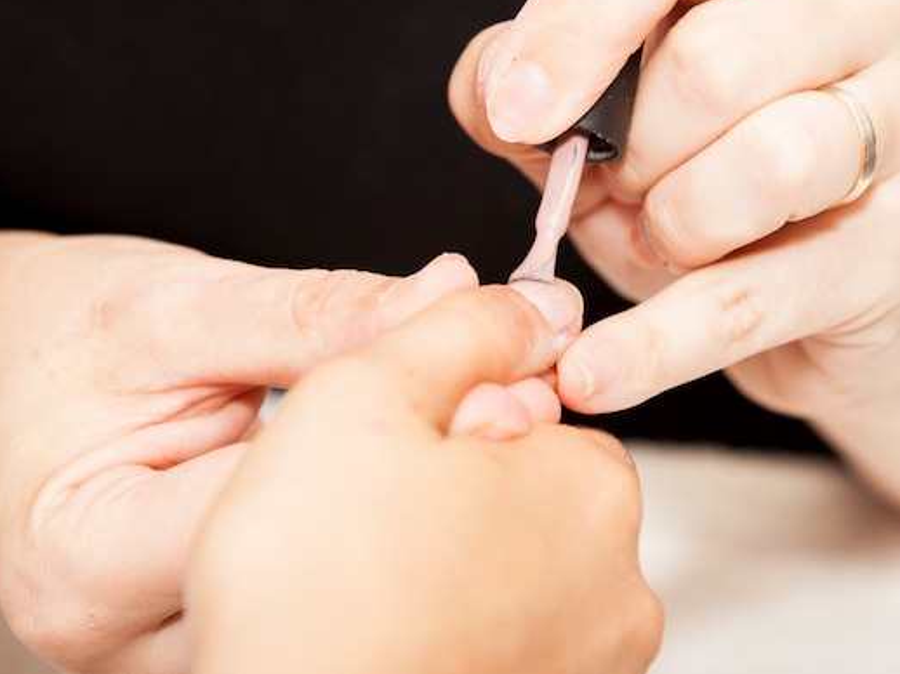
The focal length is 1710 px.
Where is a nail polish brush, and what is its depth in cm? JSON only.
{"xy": [570, 167], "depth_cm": 30.1}
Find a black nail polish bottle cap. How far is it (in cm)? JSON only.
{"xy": [610, 115], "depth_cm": 30.0}
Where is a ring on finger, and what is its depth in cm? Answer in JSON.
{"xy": [862, 143], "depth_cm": 30.2}
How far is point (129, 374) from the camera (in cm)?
29.2
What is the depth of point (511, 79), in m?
0.29
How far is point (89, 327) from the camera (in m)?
0.30
